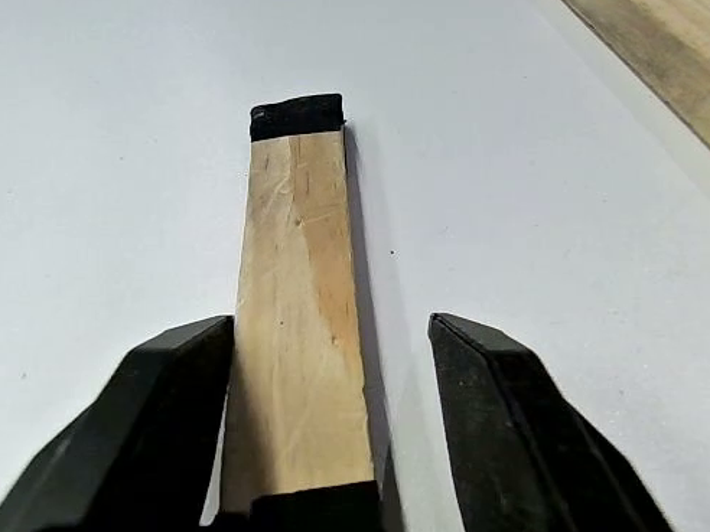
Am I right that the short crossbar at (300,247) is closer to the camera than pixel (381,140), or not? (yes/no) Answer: yes
